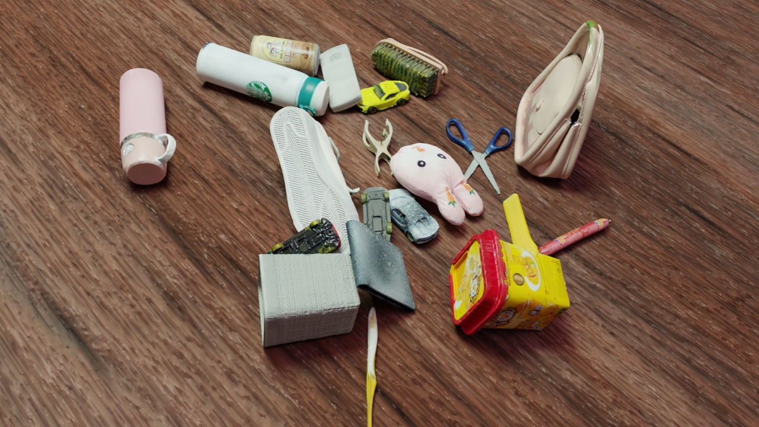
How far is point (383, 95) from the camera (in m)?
0.946
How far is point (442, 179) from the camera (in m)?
0.809
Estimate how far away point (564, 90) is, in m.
0.816
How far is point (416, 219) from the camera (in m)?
0.792
